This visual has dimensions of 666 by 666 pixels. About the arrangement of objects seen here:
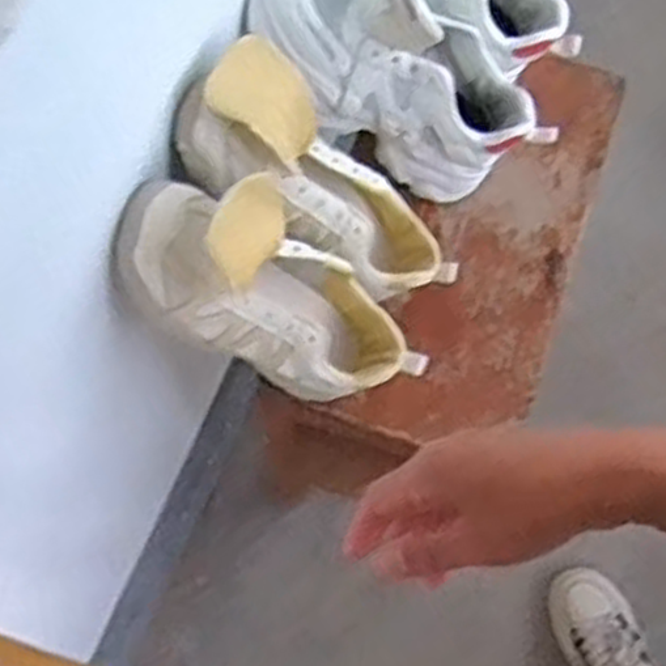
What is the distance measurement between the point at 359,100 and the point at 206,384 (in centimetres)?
38.0

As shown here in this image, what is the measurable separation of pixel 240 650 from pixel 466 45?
801 millimetres

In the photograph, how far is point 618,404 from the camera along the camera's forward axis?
4.589 ft

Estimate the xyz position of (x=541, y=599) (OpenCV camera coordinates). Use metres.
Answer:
(0.251, 0.321, 1.210)

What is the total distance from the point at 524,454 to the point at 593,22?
1247mm

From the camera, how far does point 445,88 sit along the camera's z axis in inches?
28.46

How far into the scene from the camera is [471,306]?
81.8 cm

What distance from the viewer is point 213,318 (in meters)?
0.68

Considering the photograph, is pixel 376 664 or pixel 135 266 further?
pixel 376 664

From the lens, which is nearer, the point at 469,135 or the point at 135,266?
the point at 135,266

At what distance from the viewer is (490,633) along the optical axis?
1218 millimetres

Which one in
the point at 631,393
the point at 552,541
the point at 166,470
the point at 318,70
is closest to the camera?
the point at 552,541

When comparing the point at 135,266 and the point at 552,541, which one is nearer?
the point at 552,541

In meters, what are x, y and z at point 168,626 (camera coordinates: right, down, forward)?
(-0.195, 0.346, 1.201)

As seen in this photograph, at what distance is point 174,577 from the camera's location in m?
1.23

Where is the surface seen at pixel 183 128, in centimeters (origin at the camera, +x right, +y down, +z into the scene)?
(-10.1, -13.9, 67.5)

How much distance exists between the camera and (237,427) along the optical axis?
126.2 centimetres

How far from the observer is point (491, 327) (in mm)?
809

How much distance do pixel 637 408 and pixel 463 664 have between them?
436 mm

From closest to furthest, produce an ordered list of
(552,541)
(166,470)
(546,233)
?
(552,541) < (546,233) < (166,470)

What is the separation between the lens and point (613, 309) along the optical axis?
1376 mm

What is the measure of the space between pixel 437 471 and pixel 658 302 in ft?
3.40

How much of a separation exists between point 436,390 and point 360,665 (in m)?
0.57
